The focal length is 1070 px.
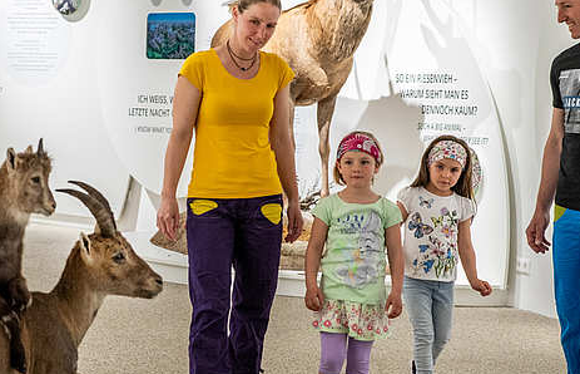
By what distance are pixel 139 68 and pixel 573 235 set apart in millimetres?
5265

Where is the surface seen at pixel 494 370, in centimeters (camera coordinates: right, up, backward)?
(108, -97, -576)

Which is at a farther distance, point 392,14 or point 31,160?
point 392,14

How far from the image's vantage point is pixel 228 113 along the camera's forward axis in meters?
3.91

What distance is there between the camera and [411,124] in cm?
824

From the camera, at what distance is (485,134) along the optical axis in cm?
811

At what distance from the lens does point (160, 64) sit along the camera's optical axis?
28.3 feet

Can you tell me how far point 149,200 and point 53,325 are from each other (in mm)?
6056

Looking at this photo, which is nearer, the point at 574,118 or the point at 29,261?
the point at 574,118

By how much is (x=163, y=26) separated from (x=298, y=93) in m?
1.34

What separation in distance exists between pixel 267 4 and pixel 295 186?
0.77 meters

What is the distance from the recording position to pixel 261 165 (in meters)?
3.96

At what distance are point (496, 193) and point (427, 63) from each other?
1.10 meters

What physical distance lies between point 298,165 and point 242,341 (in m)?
4.43

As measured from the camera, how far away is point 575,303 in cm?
416

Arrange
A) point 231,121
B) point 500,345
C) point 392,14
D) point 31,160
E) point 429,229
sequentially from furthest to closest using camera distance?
point 392,14
point 500,345
point 429,229
point 231,121
point 31,160

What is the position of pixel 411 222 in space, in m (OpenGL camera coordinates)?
(0.55, -0.16, -4.91)

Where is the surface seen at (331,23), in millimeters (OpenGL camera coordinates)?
(297, 1186, -7900)

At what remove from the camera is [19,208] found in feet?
8.88

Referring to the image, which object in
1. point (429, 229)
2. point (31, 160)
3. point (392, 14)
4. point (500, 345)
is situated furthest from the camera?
point (392, 14)

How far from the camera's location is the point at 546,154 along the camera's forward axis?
4.35m

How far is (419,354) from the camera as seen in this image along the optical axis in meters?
4.83

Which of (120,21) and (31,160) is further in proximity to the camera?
(120,21)
